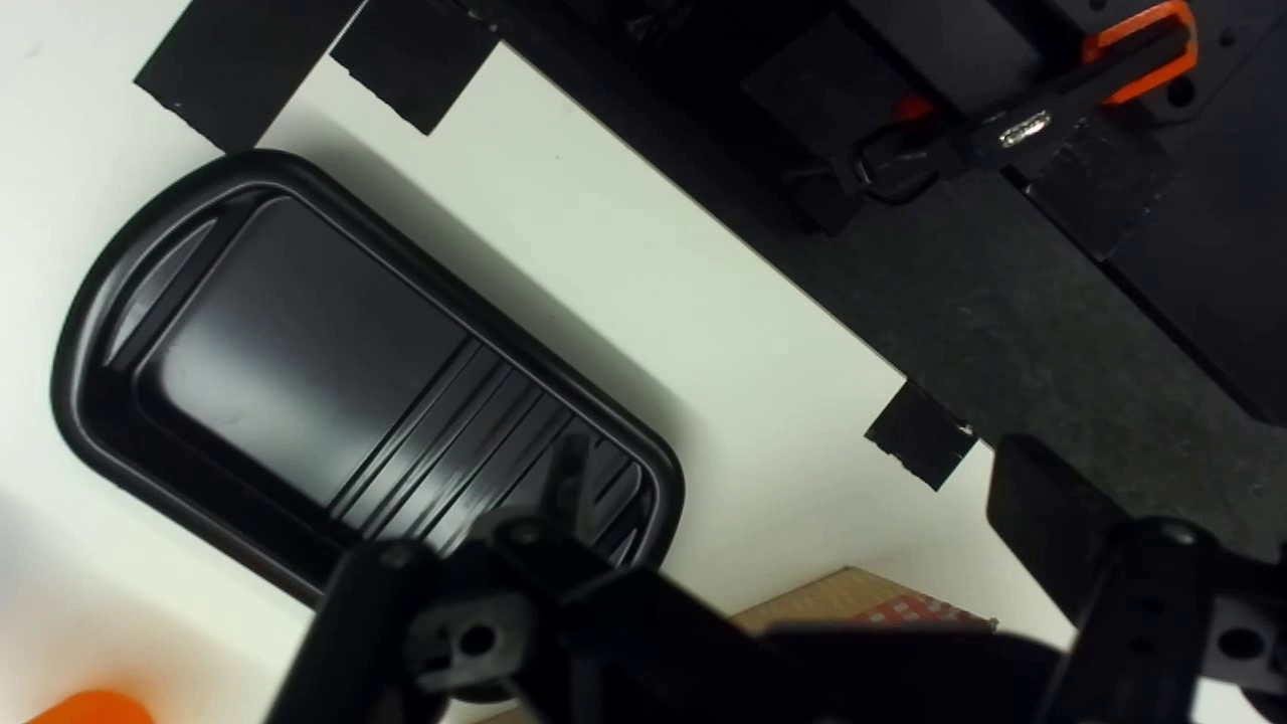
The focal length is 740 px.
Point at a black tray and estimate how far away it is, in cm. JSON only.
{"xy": [302, 390], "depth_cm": 32.7}
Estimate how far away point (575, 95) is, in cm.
31.4
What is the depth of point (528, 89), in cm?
31.2
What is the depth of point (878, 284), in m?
0.564
